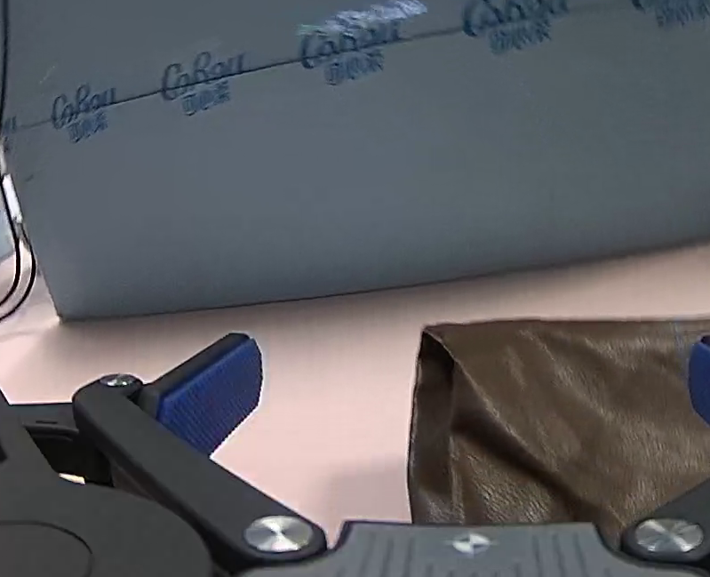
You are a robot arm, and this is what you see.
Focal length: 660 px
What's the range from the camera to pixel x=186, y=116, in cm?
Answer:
Roughly 37.8 centimeters
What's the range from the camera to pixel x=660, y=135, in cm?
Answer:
Roughly 32.9 centimeters
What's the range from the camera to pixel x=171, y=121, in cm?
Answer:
Roughly 38.1 centimeters
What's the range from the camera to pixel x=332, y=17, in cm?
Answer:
Roughly 33.5 centimeters
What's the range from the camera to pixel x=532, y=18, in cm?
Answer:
Roughly 31.5 centimeters
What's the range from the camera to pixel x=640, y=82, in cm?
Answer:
Roughly 31.8 centimeters
